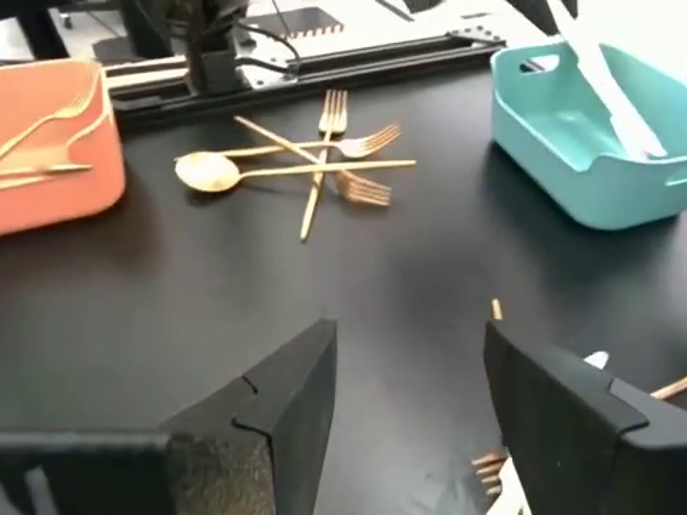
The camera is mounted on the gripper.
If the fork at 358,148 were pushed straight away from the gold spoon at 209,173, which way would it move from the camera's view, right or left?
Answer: right
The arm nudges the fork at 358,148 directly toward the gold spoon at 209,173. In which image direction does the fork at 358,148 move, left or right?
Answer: left
